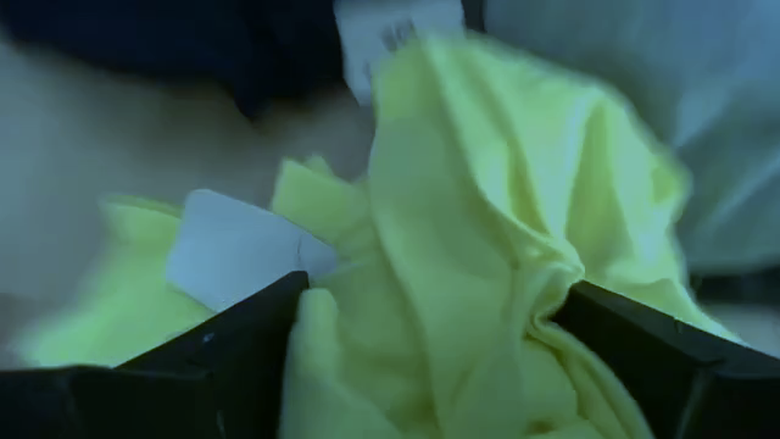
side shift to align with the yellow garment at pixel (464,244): 4 mm right
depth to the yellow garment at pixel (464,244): 95 mm
